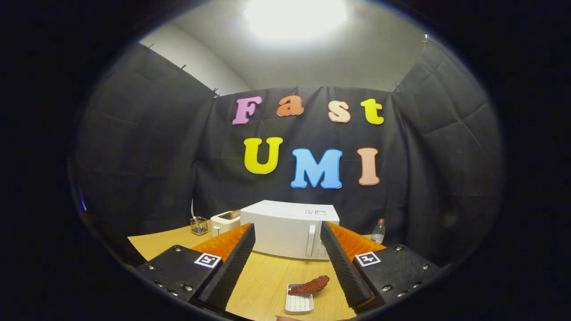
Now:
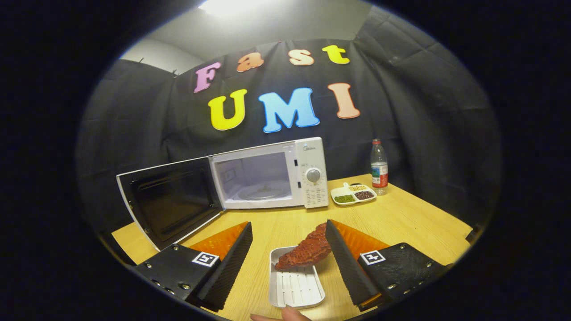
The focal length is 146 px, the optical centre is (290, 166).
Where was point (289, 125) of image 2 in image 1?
[314, 185]
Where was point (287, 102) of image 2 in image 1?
[317, 162]
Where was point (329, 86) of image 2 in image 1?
[358, 150]
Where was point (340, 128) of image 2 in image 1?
[358, 193]
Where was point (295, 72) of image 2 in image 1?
[331, 128]
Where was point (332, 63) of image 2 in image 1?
[367, 122]
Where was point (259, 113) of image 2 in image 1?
[290, 167]
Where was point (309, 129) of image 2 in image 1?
[331, 190]
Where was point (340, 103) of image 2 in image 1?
[364, 169]
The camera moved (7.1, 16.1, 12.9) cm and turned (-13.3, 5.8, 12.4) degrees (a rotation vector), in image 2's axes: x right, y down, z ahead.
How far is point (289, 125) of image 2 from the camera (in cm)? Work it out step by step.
Match in image 1: (314, 185)
Lens distortion: too large to triangulate
Depth by eye ≈ 85.5 cm
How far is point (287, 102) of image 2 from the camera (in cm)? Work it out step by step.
Match in image 1: (317, 162)
Lens distortion: too large to triangulate
Depth by eye ≈ 84.2 cm
